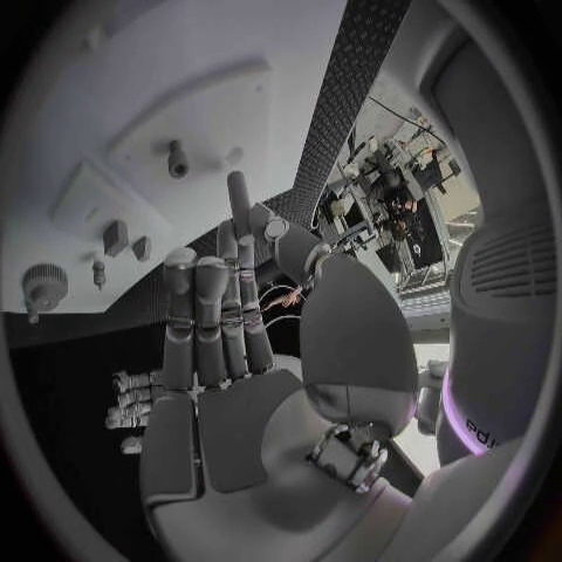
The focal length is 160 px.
What distance separates the point at (x=235, y=155) from the camera?
A: 0.08 meters B: 0.18 meters C: 0.12 meters
C
What distance separates the point at (x=393, y=139) from the camera?
A: 0.97 meters B: 1.55 meters C: 2.47 meters
B
What distance separates the point at (x=368, y=127) from the camera?
A: 0.50 meters B: 0.79 meters C: 1.26 meters D: 2.00 meters
C
What distance separates the point at (x=333, y=207) from the camera?
A: 1.90 meters B: 1.21 meters
B
